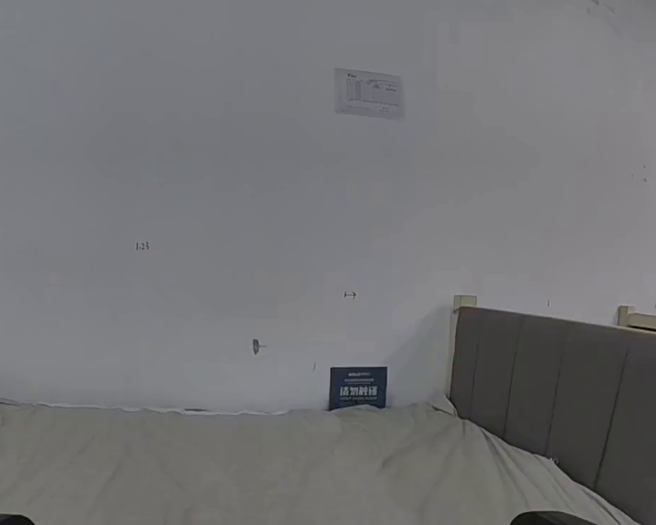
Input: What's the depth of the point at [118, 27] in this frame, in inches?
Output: The camera is 42.7 in from the point at [118, 27].
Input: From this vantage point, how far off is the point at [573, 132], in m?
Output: It's about 1.390 m away.
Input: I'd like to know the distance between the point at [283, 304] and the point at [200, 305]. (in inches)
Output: Around 9.4 in, point to point.
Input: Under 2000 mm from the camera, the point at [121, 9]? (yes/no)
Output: yes
